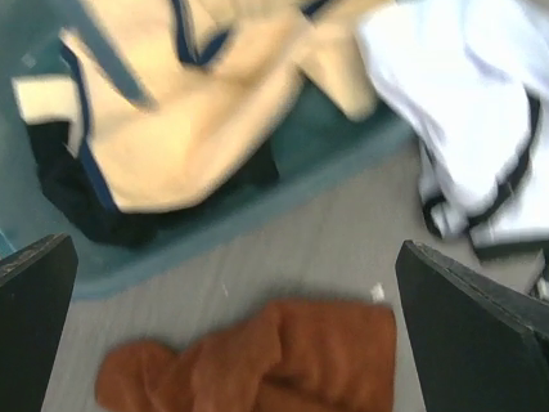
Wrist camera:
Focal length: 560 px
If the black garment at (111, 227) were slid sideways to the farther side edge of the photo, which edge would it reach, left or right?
right
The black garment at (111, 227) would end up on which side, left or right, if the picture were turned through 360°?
left
